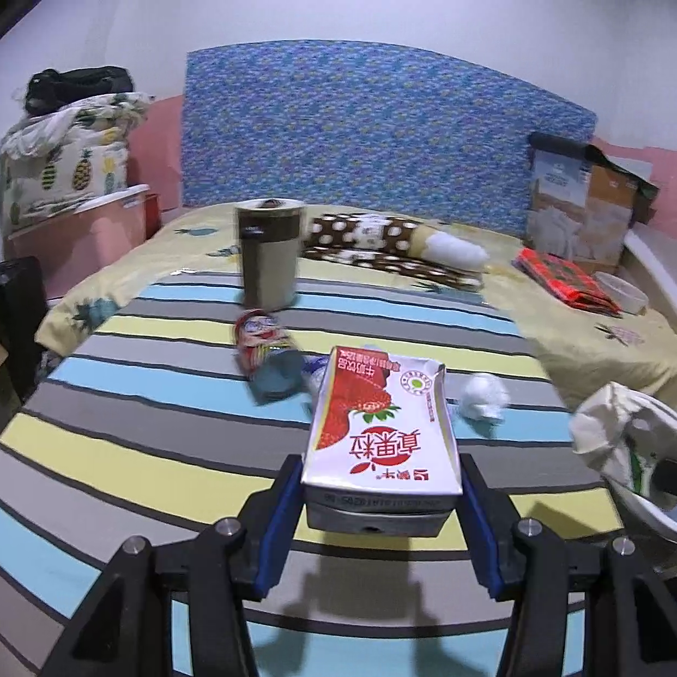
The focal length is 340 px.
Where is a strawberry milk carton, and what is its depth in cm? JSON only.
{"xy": [380, 468], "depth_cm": 10.2}
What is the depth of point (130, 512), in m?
0.17
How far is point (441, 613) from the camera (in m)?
0.16
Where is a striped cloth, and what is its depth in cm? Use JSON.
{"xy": [146, 434], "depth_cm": 22.4}
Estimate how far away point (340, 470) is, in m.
0.10
